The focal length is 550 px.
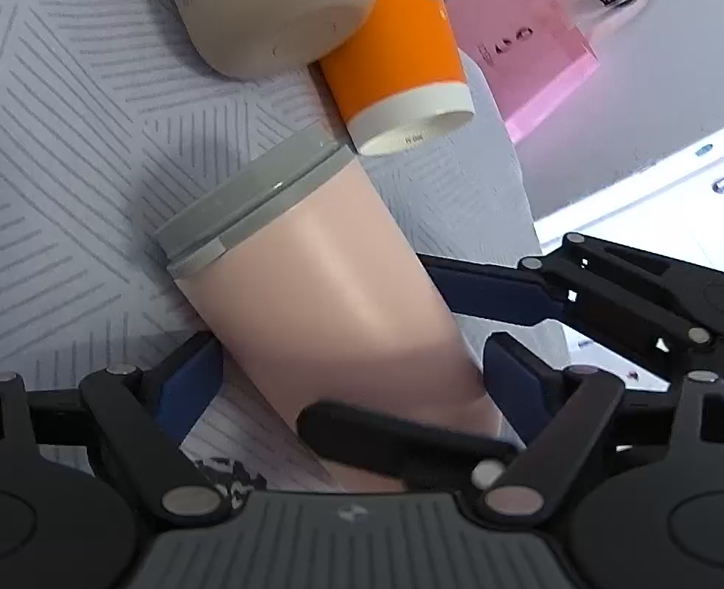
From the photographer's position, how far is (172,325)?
0.500 ft

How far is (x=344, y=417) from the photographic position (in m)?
0.125

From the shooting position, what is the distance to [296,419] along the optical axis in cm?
13.5

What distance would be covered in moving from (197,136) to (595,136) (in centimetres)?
81.1

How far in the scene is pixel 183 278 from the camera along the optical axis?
0.427ft

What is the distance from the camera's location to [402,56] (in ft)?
0.703

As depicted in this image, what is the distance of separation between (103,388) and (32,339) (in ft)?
0.141

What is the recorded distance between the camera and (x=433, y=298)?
0.465ft

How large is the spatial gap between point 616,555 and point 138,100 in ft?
0.584

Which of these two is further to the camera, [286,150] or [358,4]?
[358,4]

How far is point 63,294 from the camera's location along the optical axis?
5.09 inches

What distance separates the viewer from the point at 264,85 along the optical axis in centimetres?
21.4

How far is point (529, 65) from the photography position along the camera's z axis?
32.90 inches

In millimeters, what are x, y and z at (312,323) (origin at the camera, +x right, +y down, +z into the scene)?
(-11, 7, 130)

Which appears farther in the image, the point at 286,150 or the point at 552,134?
the point at 552,134

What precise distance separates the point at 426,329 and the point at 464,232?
0.595 feet

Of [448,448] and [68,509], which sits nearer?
[68,509]

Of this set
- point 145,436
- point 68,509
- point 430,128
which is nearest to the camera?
point 68,509

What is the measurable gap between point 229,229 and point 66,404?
5.3 centimetres

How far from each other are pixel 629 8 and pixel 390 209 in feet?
2.642

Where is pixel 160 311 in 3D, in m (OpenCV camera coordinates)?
(-0.057, 0.006, 0.151)

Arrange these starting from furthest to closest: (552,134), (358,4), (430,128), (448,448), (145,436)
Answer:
(552,134) > (430,128) > (358,4) > (448,448) > (145,436)

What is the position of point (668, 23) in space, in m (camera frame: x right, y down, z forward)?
(0.522, -0.433, 0.739)
